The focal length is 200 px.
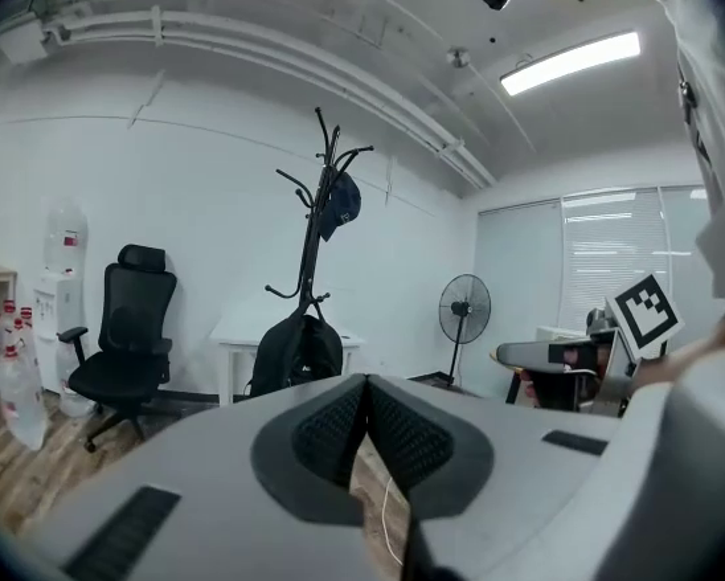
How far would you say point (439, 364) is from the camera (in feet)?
8.449

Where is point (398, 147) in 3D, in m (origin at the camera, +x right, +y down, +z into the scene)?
(0.435, -1.681, 2.012)

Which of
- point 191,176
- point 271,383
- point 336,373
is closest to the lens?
point 271,383

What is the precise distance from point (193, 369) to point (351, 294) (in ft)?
4.733

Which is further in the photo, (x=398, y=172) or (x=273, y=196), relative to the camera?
(x=398, y=172)

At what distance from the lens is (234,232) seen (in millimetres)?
1297

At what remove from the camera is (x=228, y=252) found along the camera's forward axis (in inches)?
50.65

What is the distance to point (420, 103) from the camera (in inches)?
70.43

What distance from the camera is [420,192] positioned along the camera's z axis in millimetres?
2191

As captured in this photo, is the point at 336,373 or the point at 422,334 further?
the point at 422,334

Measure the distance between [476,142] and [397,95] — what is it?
1.708m

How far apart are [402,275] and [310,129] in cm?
174.1

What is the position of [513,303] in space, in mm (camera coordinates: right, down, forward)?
(1711, 168, 1957)

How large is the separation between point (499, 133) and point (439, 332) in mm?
2984

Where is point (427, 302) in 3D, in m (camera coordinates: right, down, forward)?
(0.788, 0.148, 2.345)

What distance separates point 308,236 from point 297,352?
15.53 inches

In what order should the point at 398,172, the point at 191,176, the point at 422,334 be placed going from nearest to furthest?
the point at 191,176, the point at 398,172, the point at 422,334

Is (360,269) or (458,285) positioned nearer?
(360,269)

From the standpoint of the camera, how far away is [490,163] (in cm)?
221.5

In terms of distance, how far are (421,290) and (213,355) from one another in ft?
6.962

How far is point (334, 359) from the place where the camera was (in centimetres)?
61.6

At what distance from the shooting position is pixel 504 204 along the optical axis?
6.728 ft

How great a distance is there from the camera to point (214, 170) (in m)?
1.152
